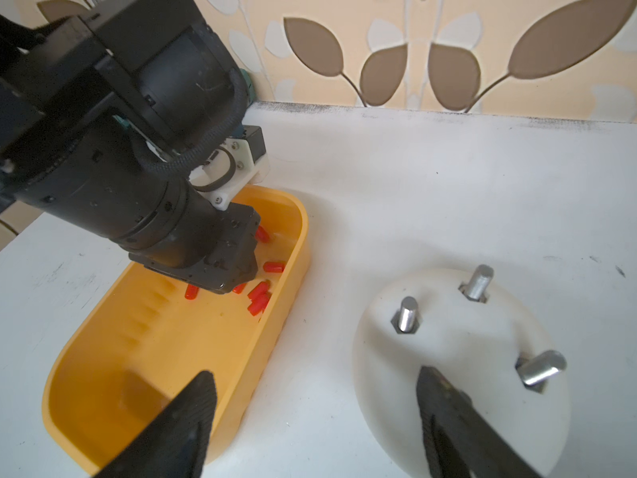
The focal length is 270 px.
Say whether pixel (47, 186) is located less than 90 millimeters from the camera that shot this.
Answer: no
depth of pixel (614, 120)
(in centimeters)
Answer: 36.3 centimeters
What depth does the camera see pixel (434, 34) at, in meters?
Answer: 0.367 meters
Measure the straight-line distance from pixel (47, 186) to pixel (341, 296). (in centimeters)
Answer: 23.6 centimeters
